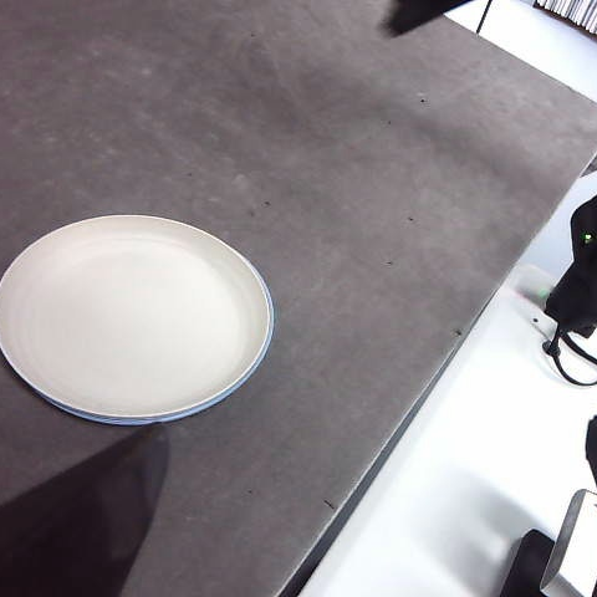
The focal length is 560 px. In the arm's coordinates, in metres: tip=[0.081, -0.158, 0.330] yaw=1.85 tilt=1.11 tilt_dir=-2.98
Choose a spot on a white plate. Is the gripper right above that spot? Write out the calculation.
White plate: at (134, 320)
Going straight down, the gripper lands: below the image
Offset right in the image ≈ -0.149 m
Offset up in the image ≈ 0.253 m
Image right, in the arm's axes = (cos(yaw), sin(yaw)) = (cos(1.85), sin(1.85)) = (-0.276, 0.961)
Image up, in the arm's axes = (-sin(yaw), cos(yaw)) = (-0.961, -0.276)
Move = offset right · image right + offset up · image up = -0.149 · (-0.276, 0.961) + 0.253 · (-0.961, -0.276) = (-0.202, -0.213) m
New position = tip + move = (0.081, -0.158) + (-0.202, -0.213) = (-0.121, -0.371) m
Distance to move = √((-0.202)² + (-0.213)²) = 0.294 m
Lined up (within 0.02 m)? 0.294 ≥ 0.02, so no
